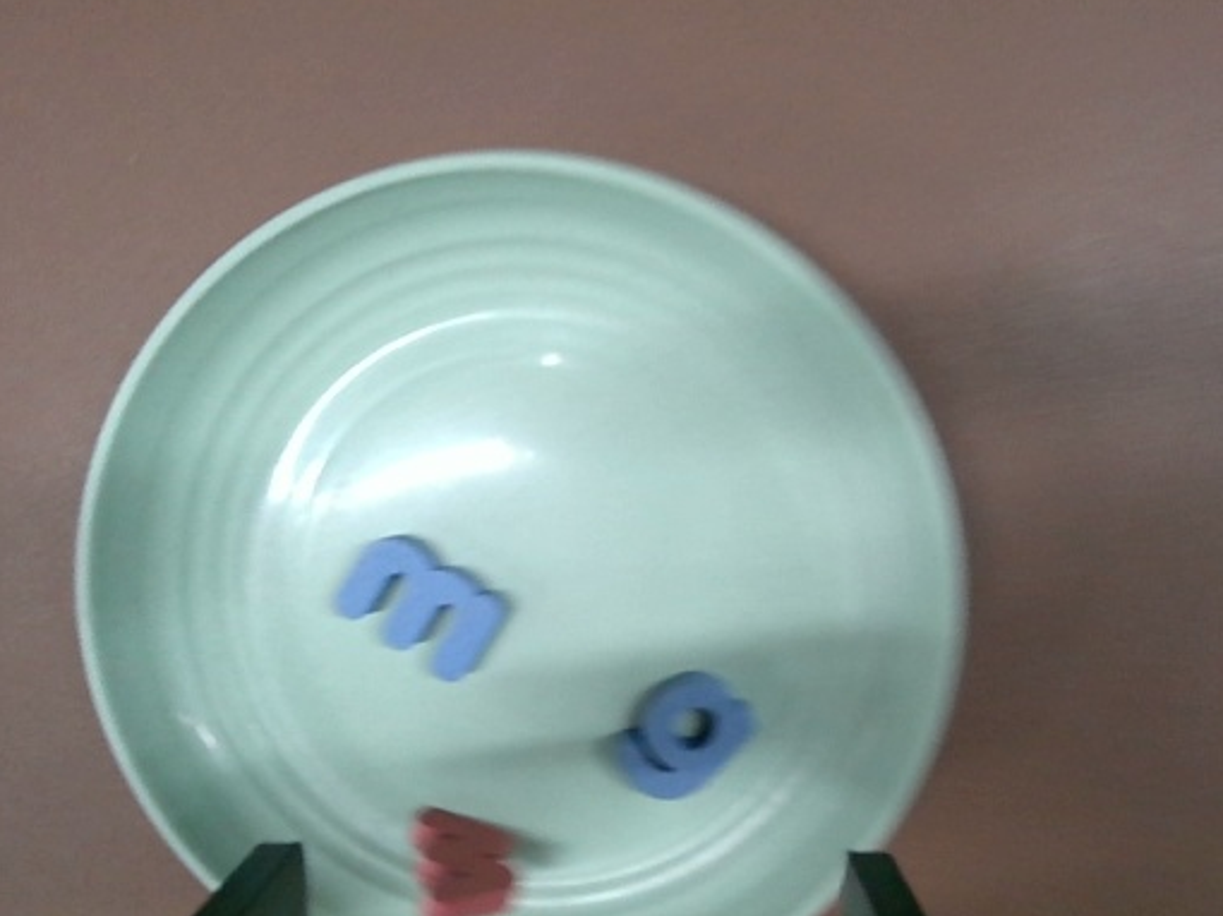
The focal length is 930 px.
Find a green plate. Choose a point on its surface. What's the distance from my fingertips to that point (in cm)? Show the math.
Where the fingertips would meet: at (577, 898), depth: about 16.4 cm
Green plate: at (550, 368), depth: about 22.2 cm
Forward = object depth - fingertip depth = 22.2 - 16.4 = 5.8 cm
Right of the fingertips: about -1.0 cm
Down from the fingertips: about -10.5 cm
Straight-line distance = sqrt(forward^2 + right^2 + down^2) = sqrt(5.8^2 + (-1.0)^2 + (-10.5)^2) = 12.0 cm
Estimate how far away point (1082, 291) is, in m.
0.220
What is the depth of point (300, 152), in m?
0.221
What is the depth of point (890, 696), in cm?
21.6
